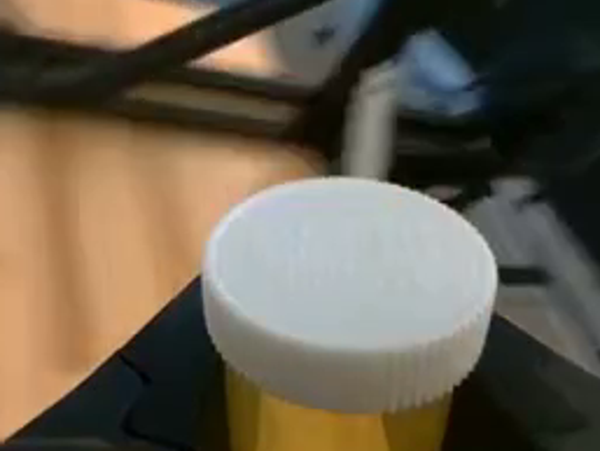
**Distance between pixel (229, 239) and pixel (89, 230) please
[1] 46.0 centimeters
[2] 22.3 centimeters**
1

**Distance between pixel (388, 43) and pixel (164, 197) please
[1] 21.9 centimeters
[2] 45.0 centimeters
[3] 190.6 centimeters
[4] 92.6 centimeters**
1

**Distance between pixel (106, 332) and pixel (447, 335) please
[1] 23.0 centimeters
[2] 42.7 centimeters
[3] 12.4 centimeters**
2

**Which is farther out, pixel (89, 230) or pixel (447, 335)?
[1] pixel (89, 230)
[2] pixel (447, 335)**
1

